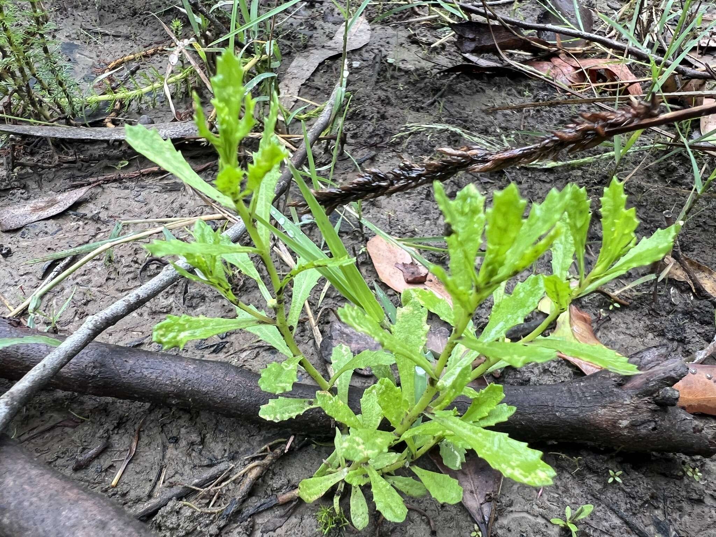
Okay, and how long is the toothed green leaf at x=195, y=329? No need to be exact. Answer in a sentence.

The maximum extent of the toothed green leaf at x=195, y=329 is roughly 4 cm.

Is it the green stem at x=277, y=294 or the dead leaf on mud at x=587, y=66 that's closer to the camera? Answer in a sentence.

The green stem at x=277, y=294 and the dead leaf on mud at x=587, y=66 differ in depth, and the closer of them is the green stem.

